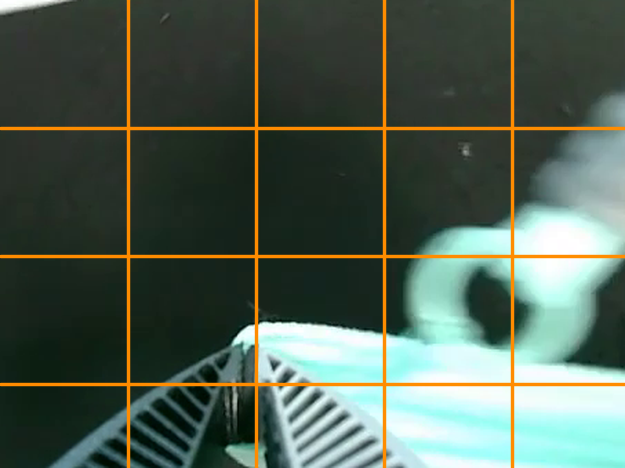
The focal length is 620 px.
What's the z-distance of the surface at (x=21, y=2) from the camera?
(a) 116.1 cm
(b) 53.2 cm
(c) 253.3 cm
b
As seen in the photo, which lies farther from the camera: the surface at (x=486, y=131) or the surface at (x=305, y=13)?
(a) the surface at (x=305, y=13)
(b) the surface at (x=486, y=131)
a
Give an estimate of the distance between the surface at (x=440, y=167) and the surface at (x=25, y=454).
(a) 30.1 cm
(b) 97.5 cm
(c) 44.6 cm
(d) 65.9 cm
a
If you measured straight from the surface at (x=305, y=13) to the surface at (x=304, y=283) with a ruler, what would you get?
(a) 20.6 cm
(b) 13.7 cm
a
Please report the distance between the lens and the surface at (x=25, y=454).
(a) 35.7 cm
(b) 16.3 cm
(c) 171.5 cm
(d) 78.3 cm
a
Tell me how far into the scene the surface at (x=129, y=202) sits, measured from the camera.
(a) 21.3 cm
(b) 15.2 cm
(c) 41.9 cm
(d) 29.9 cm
c
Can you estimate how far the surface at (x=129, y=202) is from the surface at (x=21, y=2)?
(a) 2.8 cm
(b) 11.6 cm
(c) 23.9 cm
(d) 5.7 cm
c
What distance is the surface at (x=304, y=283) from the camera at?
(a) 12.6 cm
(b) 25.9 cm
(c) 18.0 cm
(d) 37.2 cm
d
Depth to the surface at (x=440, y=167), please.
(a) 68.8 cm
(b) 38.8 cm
b
